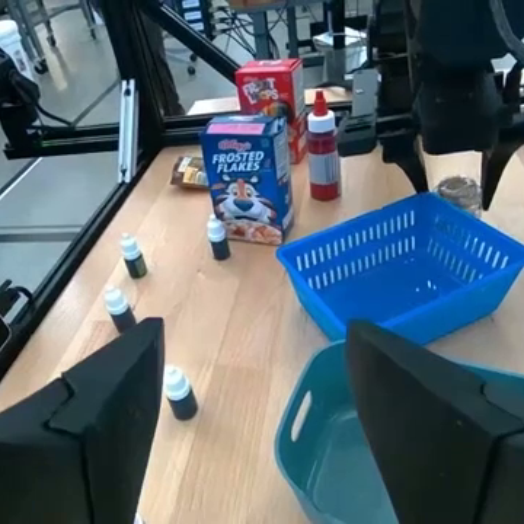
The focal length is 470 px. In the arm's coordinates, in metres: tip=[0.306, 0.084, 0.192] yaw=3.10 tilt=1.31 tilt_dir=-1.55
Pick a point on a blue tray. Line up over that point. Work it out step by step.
Blue tray: at (409, 277)
Where the gripper would land: below the picture
Gap right in the picture ≈ 0.118 m
Gap up in the picture ≈ 0.247 m
Picture right, in the arm's axes = (cos(yaw), sin(yaw)) = (cos(3.10), sin(3.10)) = (-0.999, 0.042)
Picture up, in the arm's axes = (-sin(yaw), cos(yaw)) = (-0.042, -0.999)
Move = gap right * picture right + gap up * picture up = 0.118 * (-0.999, 0.042) + 0.247 * (-0.042, -0.999) = (-0.128, -0.242) m
Goal = tip + move = (0.306, 0.084) + (-0.128, -0.242) = (0.178, -0.158) m
Length of the move = sqrt((-0.128)^2 + (-0.242)^2) = 0.274 m
Lined up before the move (within 0.02 m)? 0.274 >= 0.02, so no
